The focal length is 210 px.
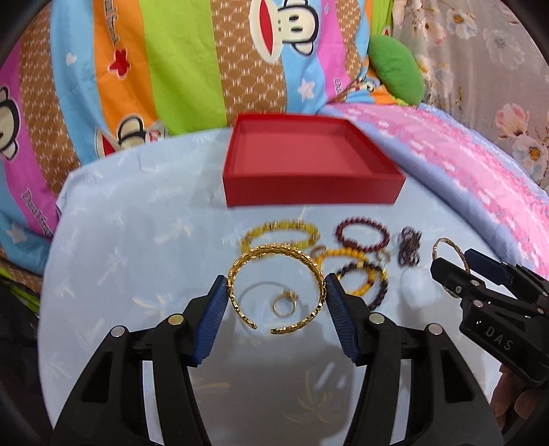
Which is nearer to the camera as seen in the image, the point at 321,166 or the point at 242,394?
the point at 242,394

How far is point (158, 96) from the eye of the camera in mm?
314

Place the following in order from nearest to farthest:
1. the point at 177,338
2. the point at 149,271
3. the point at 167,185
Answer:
the point at 177,338 < the point at 149,271 < the point at 167,185

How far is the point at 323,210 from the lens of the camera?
0.265 m

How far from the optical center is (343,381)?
128 mm

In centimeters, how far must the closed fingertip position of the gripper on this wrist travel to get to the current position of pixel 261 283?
6.9

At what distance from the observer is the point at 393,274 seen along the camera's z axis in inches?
7.88

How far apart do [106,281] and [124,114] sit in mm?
338

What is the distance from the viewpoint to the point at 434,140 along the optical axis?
42.3cm

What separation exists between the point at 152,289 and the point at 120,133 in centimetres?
35.3

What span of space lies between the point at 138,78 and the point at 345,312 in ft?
1.541

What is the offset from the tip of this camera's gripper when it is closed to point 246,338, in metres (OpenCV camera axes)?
(-0.023, 0.061, 0.026)

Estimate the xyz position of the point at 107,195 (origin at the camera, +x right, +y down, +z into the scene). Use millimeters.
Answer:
(-292, -47, 282)

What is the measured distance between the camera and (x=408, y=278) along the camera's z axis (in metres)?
0.196

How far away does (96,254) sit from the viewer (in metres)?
0.200

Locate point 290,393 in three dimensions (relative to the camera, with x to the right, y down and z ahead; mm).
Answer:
(12, 132, 124)

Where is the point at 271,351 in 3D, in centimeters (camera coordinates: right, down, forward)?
(-0.2, 10.5, 14.9)

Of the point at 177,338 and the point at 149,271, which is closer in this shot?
the point at 177,338

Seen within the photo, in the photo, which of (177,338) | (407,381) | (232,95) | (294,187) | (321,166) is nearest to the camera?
(177,338)

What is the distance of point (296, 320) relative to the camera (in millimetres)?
169

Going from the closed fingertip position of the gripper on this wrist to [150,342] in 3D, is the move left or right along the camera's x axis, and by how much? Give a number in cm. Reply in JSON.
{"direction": "left", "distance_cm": 4.7}

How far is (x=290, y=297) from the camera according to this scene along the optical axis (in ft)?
0.604

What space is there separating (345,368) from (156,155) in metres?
0.434

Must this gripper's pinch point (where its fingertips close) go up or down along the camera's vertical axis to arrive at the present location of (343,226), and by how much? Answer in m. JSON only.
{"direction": "up", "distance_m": 0.030}

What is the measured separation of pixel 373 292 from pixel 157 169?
15.01 inches

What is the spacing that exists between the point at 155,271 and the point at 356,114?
544 millimetres

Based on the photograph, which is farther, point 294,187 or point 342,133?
point 342,133
